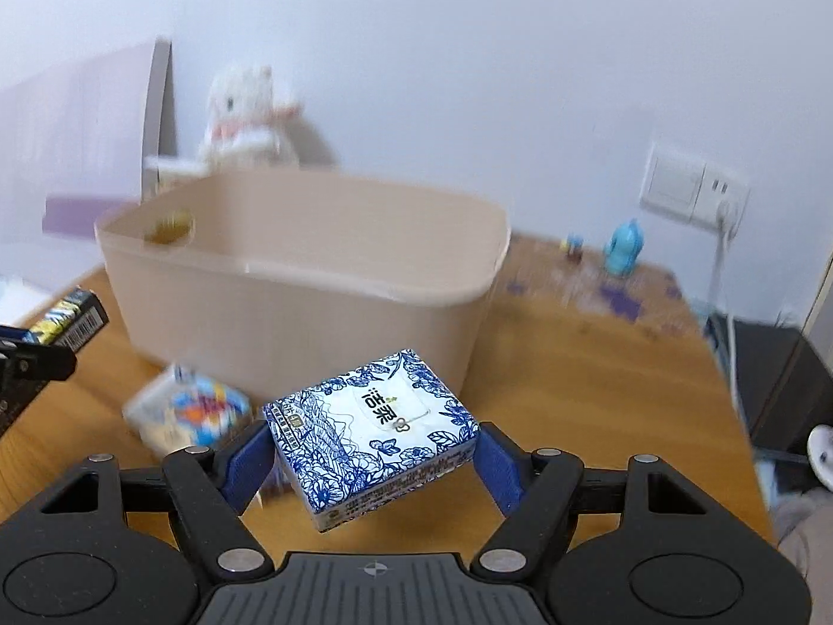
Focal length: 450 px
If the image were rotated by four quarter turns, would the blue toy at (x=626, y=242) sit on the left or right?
right

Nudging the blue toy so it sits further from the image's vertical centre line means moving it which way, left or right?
right

